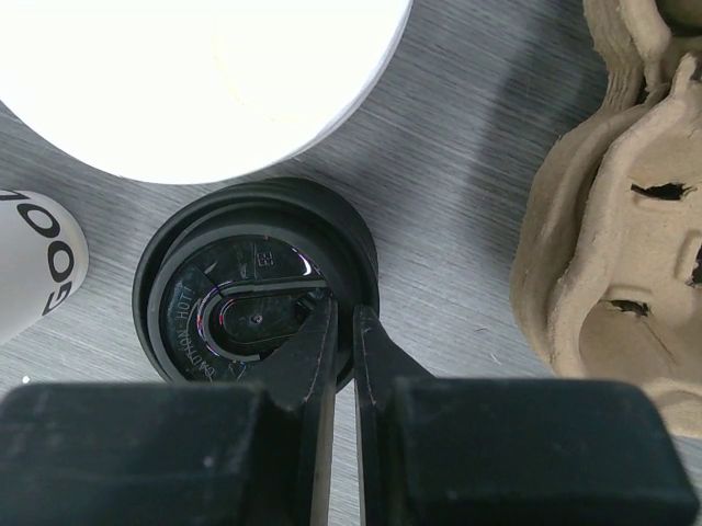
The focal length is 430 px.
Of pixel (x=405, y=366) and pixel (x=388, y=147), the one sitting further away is pixel (x=388, y=147).
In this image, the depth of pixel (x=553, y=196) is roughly 14.0 centimeters.
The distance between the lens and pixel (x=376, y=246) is 21.2 centimeters.
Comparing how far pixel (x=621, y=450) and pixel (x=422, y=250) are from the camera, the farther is pixel (x=422, y=250).
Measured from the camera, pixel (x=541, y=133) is 19.3 centimeters away.
